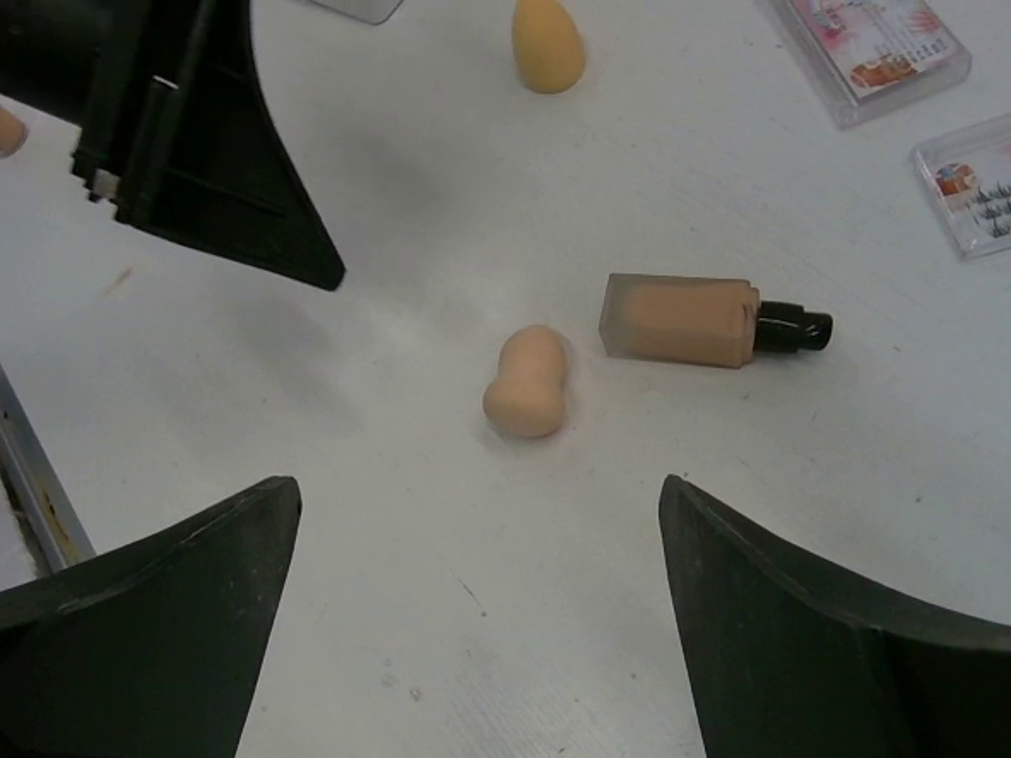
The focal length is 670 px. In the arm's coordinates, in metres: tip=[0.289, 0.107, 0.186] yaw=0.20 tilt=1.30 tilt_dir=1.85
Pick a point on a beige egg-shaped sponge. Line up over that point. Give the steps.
Beige egg-shaped sponge: at (524, 401)
Spot straight below the gripper: (595, 601)
Error right in the image ≈ -0.024 m
Error up in the image ≈ 0.085 m
Image right, in the arm's axes = (cos(yaw), sin(yaw)) = (cos(0.20), sin(0.20)) = (0.980, 0.199)
Image up, in the arm's axes = (-sin(yaw), cos(yaw)) = (-0.199, 0.980)
Move = error right · image right + error up · image up = -0.024 · (0.980, 0.199) + 0.085 · (-0.199, 0.980) = (-0.040, 0.079) m
Target = tip + move = (0.289, 0.107) + (-0.040, 0.079) = (0.249, 0.186) m
Distance to move = √((-0.040)² + 0.079²) = 0.089 m
Lined up before the move (within 0.02 m)? 0.089 ≥ 0.02, so no
